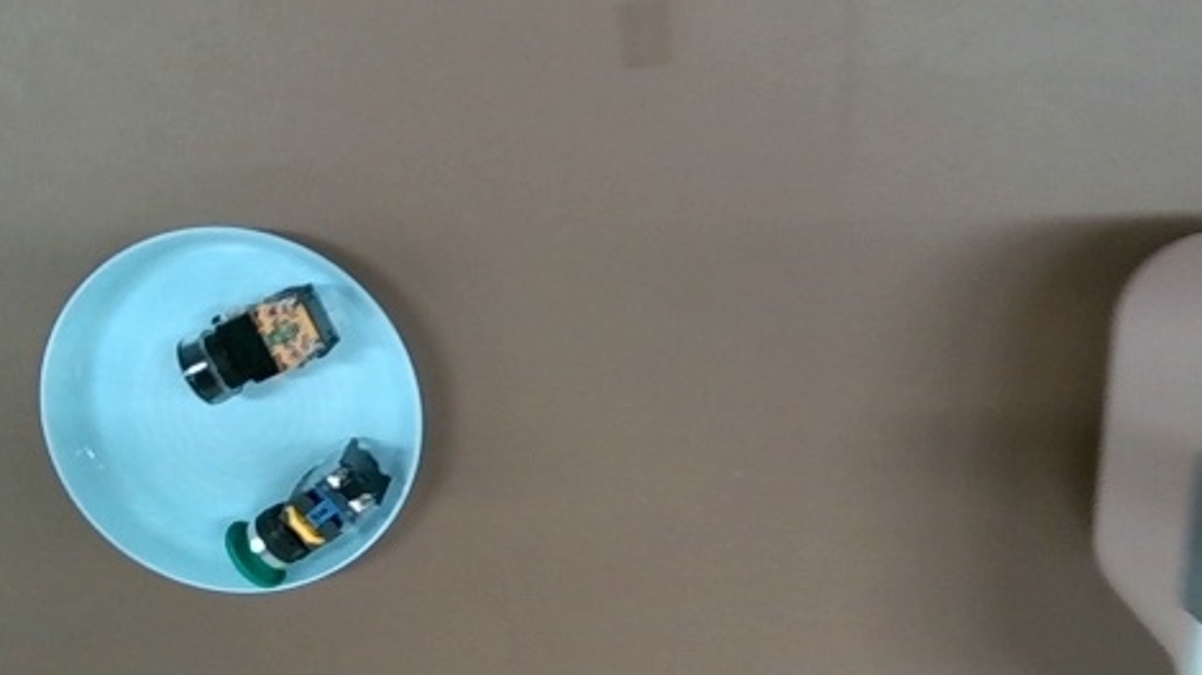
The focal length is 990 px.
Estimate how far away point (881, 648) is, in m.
0.531
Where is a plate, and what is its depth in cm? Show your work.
Pixel: (164, 466)
Edge pixels: (42, 410), (420, 410)
Size in pixels = 420 - 42 = 378 px
Actual size: about 18.5 cm
Depth = focal length * actual size / size in pixels = 990 * 18.5 / 378 = 48.5 cm
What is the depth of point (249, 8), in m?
0.455
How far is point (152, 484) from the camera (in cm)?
50.4
